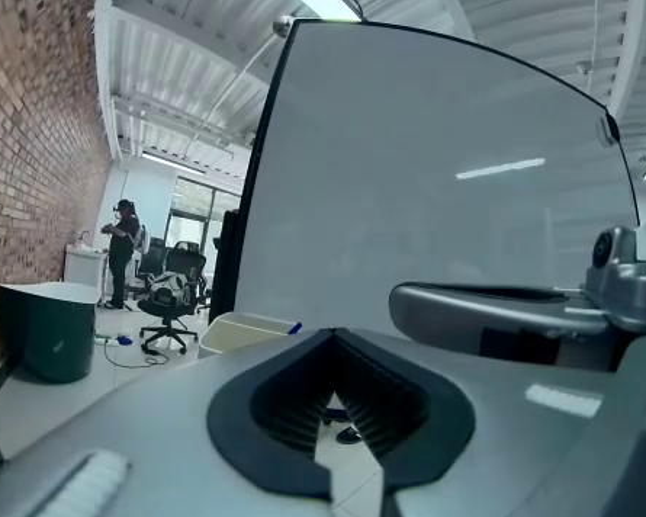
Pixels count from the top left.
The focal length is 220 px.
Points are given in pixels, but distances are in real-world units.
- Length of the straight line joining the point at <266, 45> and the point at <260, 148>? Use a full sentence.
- distance from the point at <266, 45> to the point at <260, 148> is roughly 76.8 inches
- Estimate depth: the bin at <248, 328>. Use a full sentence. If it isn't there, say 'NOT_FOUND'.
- From the lens, the bin at <248, 328> is about 11.9 inches away.
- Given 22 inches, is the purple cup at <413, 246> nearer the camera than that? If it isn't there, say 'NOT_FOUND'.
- NOT_FOUND
